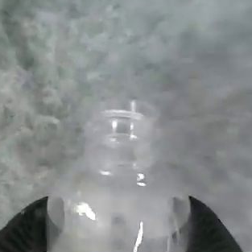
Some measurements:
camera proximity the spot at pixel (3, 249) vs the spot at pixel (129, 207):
spot at pixel (3, 249)
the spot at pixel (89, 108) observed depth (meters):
0.127
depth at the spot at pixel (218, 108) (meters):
0.125
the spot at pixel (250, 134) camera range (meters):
0.128
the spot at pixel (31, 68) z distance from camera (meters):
0.122
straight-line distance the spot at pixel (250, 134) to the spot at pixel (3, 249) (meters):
0.089
